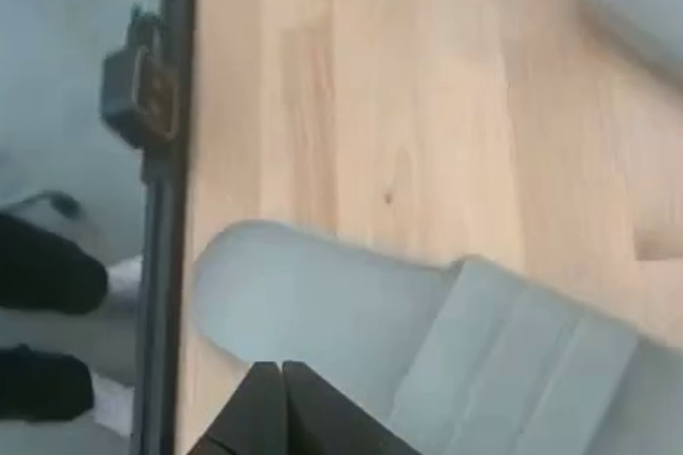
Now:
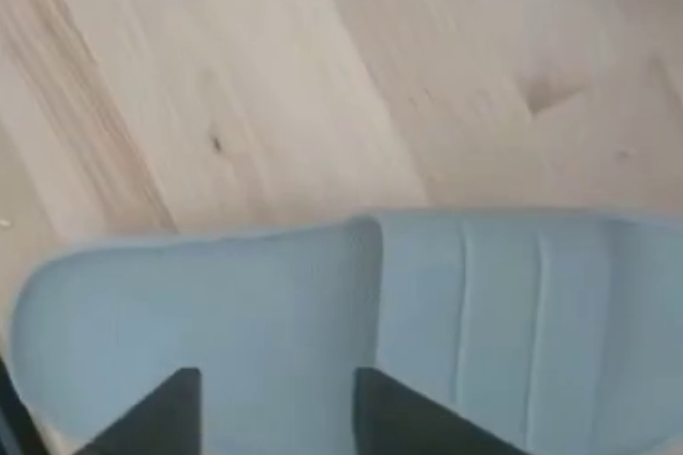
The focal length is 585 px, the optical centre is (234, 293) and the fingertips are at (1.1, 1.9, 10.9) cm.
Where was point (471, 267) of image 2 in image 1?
[512, 322]
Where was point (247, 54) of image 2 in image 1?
[436, 150]
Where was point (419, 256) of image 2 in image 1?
[477, 299]
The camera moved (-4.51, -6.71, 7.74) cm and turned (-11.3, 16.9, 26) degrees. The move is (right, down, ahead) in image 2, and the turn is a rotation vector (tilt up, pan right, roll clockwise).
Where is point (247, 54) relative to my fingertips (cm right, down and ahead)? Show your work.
In image 1: (436, 150)
Lens distortion: small
Corrected for the turn = (436, 150) rotated by (11.3, -16.9, -26) degrees = (158, -9)
Shift in x = 158 - 247 = -89 px
Pixels from centre = 158 - 234 = -76 px
Depth = (focal length * move right - pixels from centre * move ahead) / shift = (585 * (-4.51) - (-76) * 7.74) / (-89) = (-2638.35 - (-588.24)) / (-89) = -2050.11 / (-89) = 23.0 cm
Right of the camera = (x - centre x) * depth / focal length = (247 - 234) * 23.0 / 585 = 0.5 cm
Down from the camera = (y - centre y) * depth / focal length = (54 - 293) * 23.0 / 585 = -9.4 cm
Offset = (right, down, depth) - fingertips = (0.5, -9.4, 23.0) - (1.1, 1.9, 10.9) = (-0.6, -11.3, 12.1) cm
Between the fingers? no
